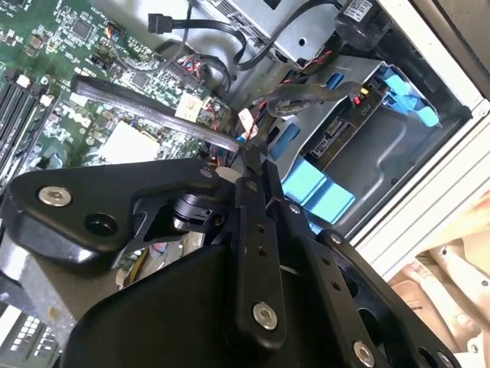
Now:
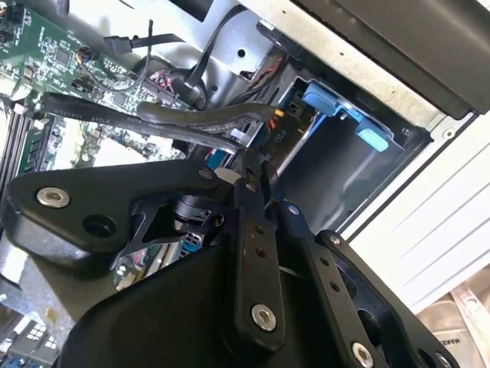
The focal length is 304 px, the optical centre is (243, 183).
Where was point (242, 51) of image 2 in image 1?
[302, 41]
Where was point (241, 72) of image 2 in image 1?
[299, 59]
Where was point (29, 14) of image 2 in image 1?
out of view
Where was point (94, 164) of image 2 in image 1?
[99, 150]
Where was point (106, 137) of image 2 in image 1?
[118, 120]
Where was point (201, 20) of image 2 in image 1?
[273, 7]
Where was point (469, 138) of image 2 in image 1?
hidden
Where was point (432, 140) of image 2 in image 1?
[472, 117]
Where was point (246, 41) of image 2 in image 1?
[308, 31]
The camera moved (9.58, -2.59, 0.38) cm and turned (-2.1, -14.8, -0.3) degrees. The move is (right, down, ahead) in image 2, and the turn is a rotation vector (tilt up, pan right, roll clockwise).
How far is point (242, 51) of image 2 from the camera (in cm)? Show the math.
Same point in image 1: (302, 41)
Lens distortion: small
With the camera's turn undone = (302, 41) rotated by (2.1, 14.8, 0.3) degrees = (393, 14)
Parallax in x = 393 - 242 = 151 px
Pixels from centre = 393 - 243 = 150 px
Depth = (focal length · move right - pixels from centre · move ahead) / parallax = (304 · 9.58 - 150 · 0.38) / 151 = (2912.32 - 57) / 151 = 2855.32 / 151 = 18.9 cm
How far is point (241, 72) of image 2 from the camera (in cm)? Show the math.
Same point in image 1: (299, 59)
Lens distortion: small
With the camera's turn undone = (299, 59) rotated by (2.1, 14.8, 0.3) degrees = (389, 35)
Parallax in x = 389 - 241 = 148 px
Pixels from centre = 389 - 243 = 146 px
Depth = (focal length · move right - pixels from centre · move ahead) / parallax = (304 · 9.58 - 146 · 0.38) / 148 = (2912.32 - 55.48) / 148 = 2856.84 / 148 = 19.3 cm
